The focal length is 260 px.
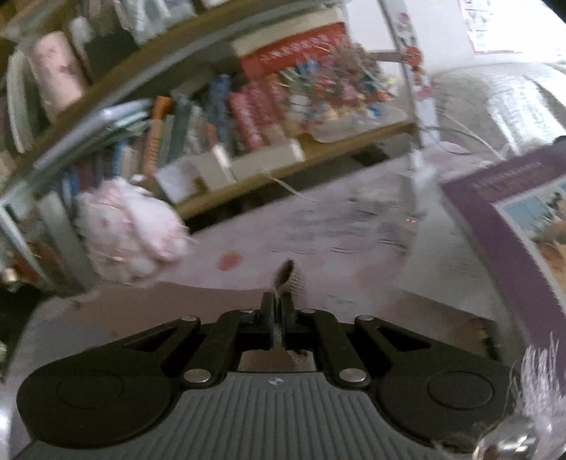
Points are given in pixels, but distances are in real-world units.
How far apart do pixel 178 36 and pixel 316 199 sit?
13.32 inches

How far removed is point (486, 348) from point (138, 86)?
0.652 metres

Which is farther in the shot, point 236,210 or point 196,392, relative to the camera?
point 236,210

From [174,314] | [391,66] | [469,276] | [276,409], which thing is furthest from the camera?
[391,66]

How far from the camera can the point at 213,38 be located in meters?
0.371

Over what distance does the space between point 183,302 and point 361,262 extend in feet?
0.714

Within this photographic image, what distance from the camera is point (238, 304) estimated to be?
0.285 meters

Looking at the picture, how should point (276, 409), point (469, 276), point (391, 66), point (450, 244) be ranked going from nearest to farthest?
point (276, 409), point (469, 276), point (450, 244), point (391, 66)

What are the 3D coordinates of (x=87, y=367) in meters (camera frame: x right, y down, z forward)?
(-0.048, 0.034, 0.049)

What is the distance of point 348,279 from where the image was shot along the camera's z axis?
260mm

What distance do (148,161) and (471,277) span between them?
54.2 cm

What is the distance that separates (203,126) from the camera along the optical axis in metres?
0.451

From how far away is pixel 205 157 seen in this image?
44.1 cm

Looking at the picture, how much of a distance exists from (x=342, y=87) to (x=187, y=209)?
1.137 feet

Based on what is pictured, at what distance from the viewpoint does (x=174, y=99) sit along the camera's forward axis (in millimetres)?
454

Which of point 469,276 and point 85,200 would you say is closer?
point 469,276

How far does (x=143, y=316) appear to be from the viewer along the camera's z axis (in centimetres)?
32.3

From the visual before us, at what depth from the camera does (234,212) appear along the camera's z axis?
0.480 m

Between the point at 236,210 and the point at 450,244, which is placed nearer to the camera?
the point at 450,244

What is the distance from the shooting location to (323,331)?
7.9 centimetres

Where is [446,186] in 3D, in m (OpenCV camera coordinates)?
(0.106, -0.030, 0.135)

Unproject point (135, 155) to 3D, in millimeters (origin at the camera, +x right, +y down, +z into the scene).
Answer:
(-287, -166, 477)

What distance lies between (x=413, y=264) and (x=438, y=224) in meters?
0.041
